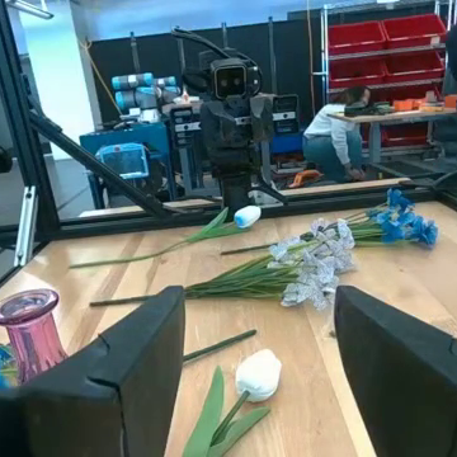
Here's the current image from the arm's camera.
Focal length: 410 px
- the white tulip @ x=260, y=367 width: 34 mm
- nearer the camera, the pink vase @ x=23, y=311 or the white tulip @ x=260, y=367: the pink vase
